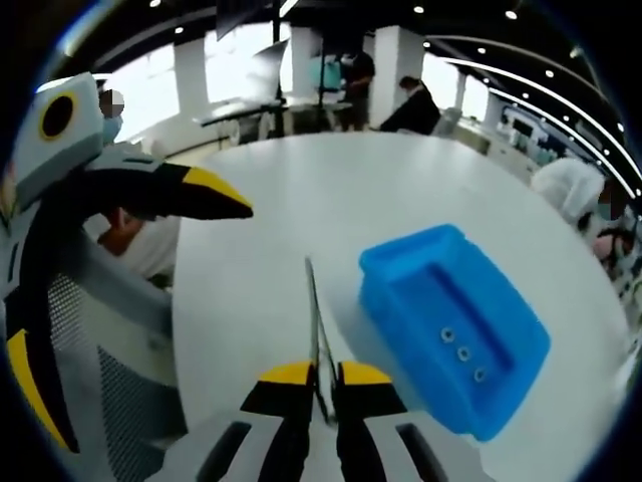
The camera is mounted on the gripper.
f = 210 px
In this image, the depth of the tweezers at (315, 322) is roughly 17.4 centimetres.
The distance of the blue container at (457, 332) from the tweezers at (315, 322) is about 13.5 centimetres.
When the surface at (421, 379) and the blue container at (457, 332) are compared by distance to the camera, the closer is the surface at (421, 379).
Of the surface at (150, 233) and the surface at (458, 111), the more remote from the camera is the surface at (458, 111).
The surface at (306, 257) and the surface at (175, 173) sit about 15.8 centimetres from each other.
When the surface at (306, 257) and the surface at (175, 173) are compared by distance to the camera, the closer is the surface at (175, 173).
